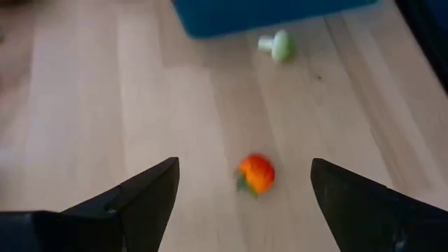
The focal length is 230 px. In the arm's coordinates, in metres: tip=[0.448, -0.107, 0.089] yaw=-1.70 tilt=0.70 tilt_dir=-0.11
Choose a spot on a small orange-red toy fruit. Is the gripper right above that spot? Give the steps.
Small orange-red toy fruit: pixel (256, 173)
Going straight down, the gripper lands at: (240, 188)
Error right in the picture ≈ 0.012 m
Error up in the picture ≈ 0.009 m
Picture right, in the arm's axes = (cos(yaw), sin(yaw)) = (cos(-1.70), sin(-1.70)) = (-0.129, -0.992)
Picture up, in the arm's axes = (-sin(yaw), cos(yaw)) = (0.992, -0.129)
Move = error right × picture right + error up × picture up = 0.012 × (-0.129, -0.992) + 0.009 × (0.992, -0.129) = (0.007, -0.013) m
New position = tip + move = (0.448, -0.107) + (0.007, -0.013) = (0.455, -0.120) m
Length of the move = √(0.007² + (-0.013)²) = 0.015 m
Lined up (within 0.02 m)? 0.015 < 0.02, so yes
